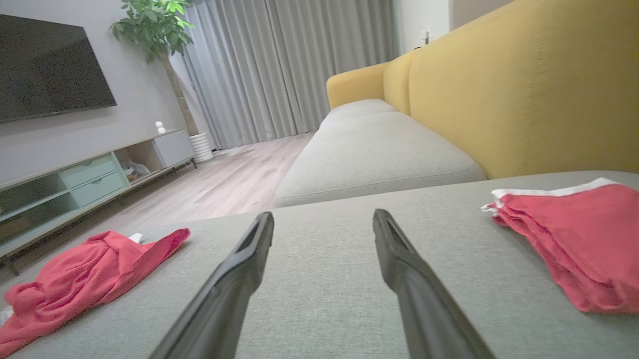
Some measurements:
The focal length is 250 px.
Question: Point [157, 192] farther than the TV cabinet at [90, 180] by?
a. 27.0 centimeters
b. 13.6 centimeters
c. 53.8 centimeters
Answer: c

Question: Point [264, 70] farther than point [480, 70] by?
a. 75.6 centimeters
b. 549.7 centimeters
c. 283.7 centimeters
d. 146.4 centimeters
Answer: c

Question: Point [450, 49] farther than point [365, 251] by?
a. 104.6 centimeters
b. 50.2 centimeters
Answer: b

